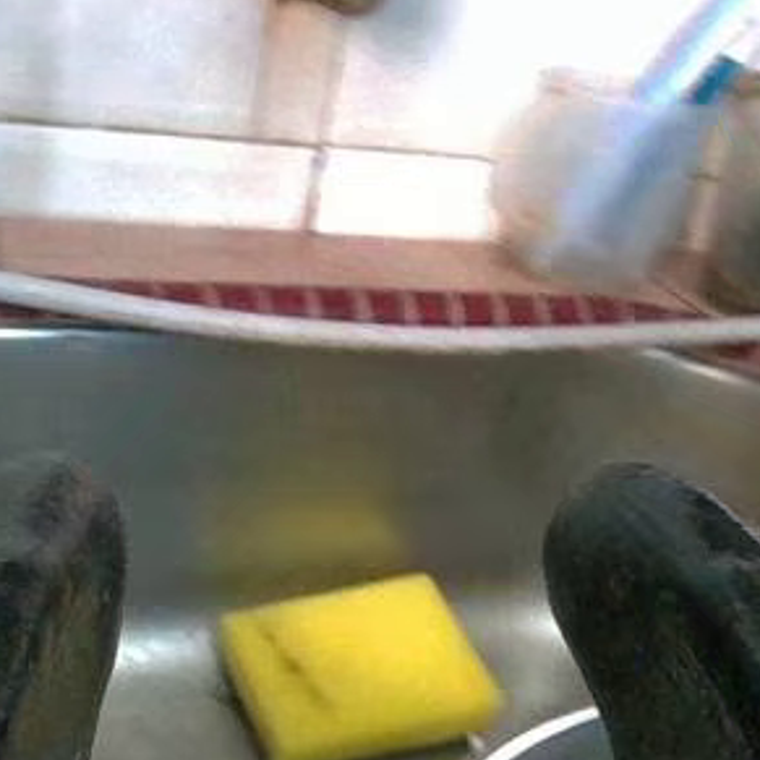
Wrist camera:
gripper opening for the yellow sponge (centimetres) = 7
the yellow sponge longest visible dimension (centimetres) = 9
